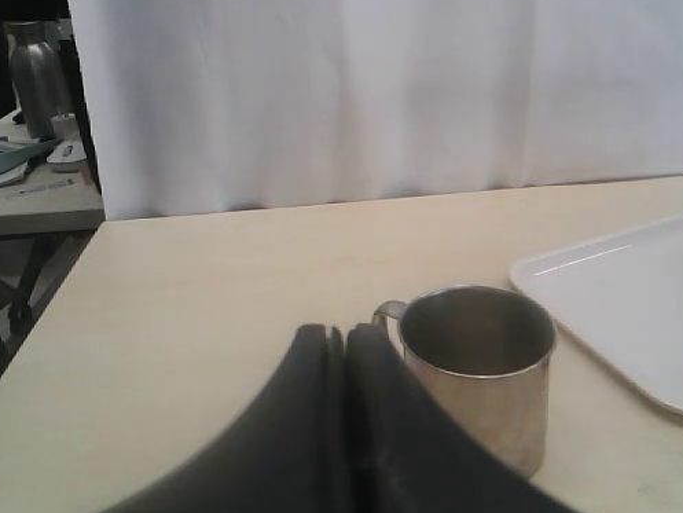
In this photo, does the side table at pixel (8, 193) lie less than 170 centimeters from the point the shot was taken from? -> Yes.
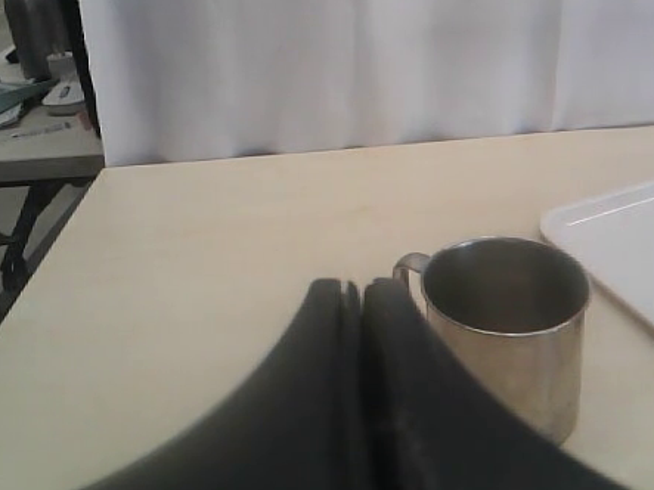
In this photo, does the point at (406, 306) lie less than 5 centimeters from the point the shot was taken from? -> No.
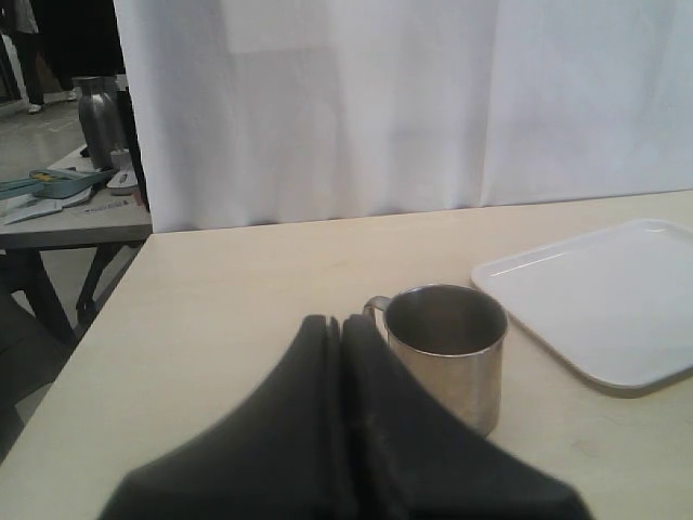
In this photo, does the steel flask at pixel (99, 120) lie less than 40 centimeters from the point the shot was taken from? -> No.
